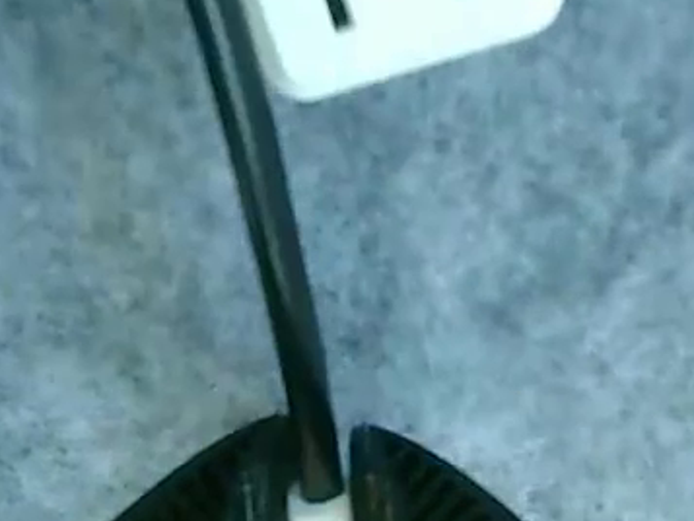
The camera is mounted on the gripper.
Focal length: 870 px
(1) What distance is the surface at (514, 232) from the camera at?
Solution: 10.9 cm
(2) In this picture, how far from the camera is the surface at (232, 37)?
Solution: 8.8 cm
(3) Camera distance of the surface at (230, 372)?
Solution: 12.1 cm
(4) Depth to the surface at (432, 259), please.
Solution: 11.1 cm
